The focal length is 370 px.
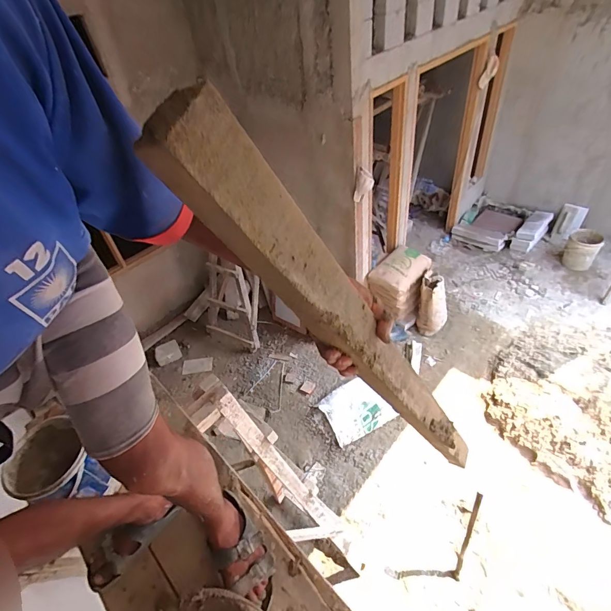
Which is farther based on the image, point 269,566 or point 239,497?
point 239,497

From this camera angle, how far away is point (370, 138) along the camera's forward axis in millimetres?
2678

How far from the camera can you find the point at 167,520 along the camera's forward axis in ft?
2.765

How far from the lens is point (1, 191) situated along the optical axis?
233 millimetres

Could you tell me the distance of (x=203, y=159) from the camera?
0.231m

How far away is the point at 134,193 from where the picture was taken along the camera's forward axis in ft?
1.093

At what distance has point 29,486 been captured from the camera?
0.898 m

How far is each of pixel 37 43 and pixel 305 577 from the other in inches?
36.23

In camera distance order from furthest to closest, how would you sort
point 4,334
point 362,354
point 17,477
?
point 17,477 → point 362,354 → point 4,334

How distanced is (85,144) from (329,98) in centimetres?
262.9

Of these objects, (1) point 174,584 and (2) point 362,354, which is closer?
(2) point 362,354

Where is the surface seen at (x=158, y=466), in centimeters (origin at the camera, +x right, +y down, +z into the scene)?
(-19.5, 21.3, 49.5)

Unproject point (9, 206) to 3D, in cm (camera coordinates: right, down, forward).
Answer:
(-19.1, -6.4, 24.1)

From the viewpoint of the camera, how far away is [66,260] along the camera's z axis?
1.042ft

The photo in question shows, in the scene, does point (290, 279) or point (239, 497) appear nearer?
point (290, 279)

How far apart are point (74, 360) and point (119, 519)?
45.4cm

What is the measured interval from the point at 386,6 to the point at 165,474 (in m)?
2.694

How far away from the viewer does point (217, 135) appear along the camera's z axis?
235 mm

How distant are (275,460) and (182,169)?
1317 mm

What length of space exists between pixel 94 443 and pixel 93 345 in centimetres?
12.3

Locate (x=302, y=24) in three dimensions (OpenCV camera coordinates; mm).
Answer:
(-21, -1776, 2361)

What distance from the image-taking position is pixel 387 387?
0.513m

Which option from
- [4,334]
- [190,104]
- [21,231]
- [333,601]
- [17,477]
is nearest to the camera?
[190,104]
